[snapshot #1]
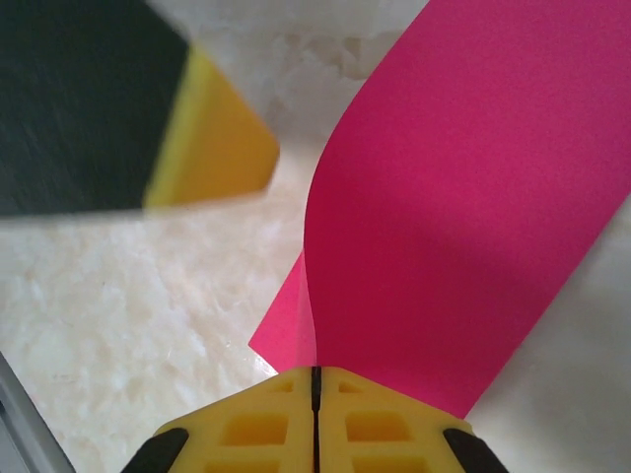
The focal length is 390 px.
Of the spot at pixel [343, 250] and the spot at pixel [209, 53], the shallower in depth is the spot at pixel [343, 250].
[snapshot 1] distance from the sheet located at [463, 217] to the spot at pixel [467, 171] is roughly 0.018 m
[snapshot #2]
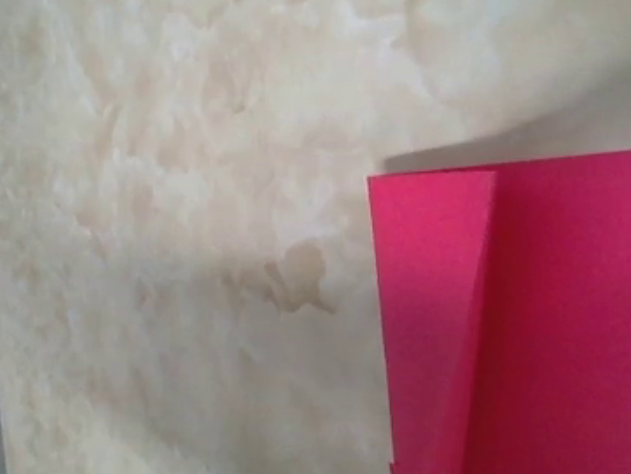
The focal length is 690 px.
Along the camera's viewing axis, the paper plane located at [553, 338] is 0.180 m out.
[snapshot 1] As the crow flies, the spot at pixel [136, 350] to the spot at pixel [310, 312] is 0.118 m.
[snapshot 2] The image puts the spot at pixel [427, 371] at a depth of 0.213 m.
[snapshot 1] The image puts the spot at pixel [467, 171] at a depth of 0.147 m.
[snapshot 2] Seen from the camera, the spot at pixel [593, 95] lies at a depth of 0.167 m.
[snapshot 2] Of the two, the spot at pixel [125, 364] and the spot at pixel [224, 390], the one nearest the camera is the spot at pixel [224, 390].
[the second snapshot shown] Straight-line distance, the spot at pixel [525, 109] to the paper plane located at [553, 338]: 0.061 m.
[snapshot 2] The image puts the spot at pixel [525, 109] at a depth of 0.182 m.
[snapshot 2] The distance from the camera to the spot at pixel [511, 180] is 0.186 m.
